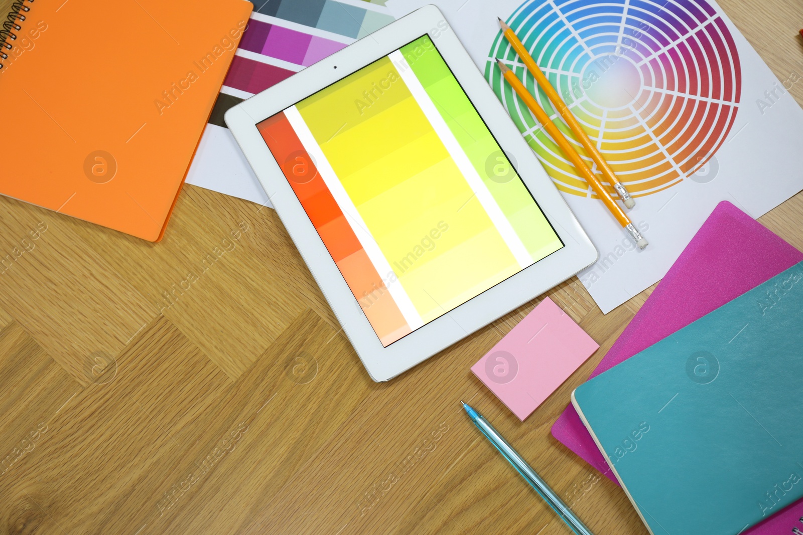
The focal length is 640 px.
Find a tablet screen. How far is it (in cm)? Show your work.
Position in the image: (409, 189)
Edge pixels: (334, 83), (481, 290)
Size in the image = sqrt((481 - 334)**2 + (290 - 83)**2) = 254 px
Actual size ~ 18.9 cm
Depth = focal length * actual size / size in the image = 640 * 18.9 / 254 = 47.6 cm
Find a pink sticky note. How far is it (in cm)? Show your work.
Position in the image: (534, 358)
Edge pixels: (496, 394), (576, 323)
Size in the image = sqrt((576 - 496)**2 + (394 - 323)**2) = 107 px
Actual size ~ 7.9 cm
Depth = focal length * actual size / size in the image = 640 * 7.9 / 107 = 47.3 cm
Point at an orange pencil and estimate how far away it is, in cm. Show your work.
Position in the image: (566, 115)
Edge pixels: (497, 17), (632, 206)
Size in the image = sqrt((632 - 497)**2 + (206 - 17)**2) = 232 px
Actual size ~ 18.1 cm
Depth = focal length * actual size / size in the image = 640 * 18.1 / 232 = 49.9 cm
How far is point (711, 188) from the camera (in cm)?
48.7
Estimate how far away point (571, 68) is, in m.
0.510
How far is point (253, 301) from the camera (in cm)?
48.5
